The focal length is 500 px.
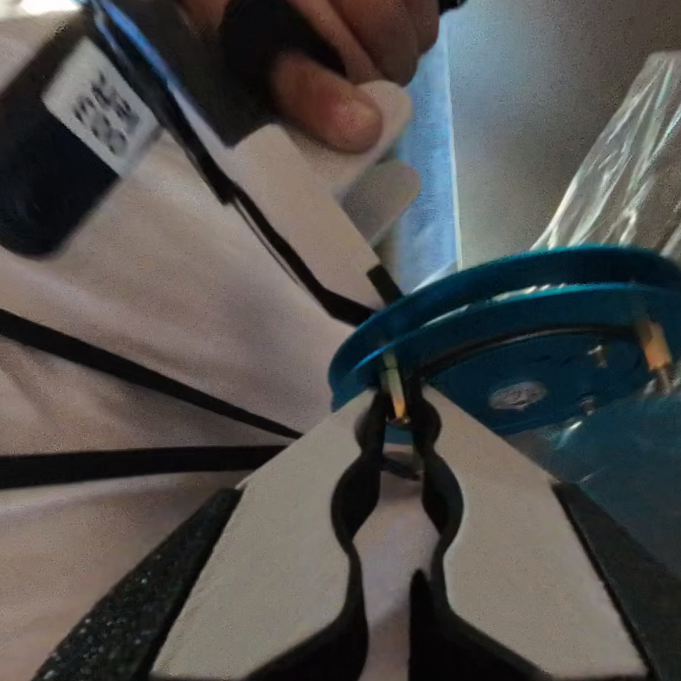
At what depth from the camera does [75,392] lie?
0.268 metres

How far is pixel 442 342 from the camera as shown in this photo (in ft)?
0.449

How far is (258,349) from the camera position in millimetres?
338

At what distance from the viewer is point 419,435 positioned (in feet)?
0.394

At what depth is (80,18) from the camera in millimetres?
242

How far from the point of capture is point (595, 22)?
311 mm

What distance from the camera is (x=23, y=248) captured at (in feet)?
0.755

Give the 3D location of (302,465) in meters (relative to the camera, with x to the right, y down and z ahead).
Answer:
(-0.007, 0.026, 0.099)

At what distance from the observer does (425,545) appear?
0.282 metres

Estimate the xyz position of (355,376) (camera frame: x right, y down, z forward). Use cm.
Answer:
(0.5, 1.3, 15.2)

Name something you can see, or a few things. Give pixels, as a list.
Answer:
- brass standoff (395, 388)
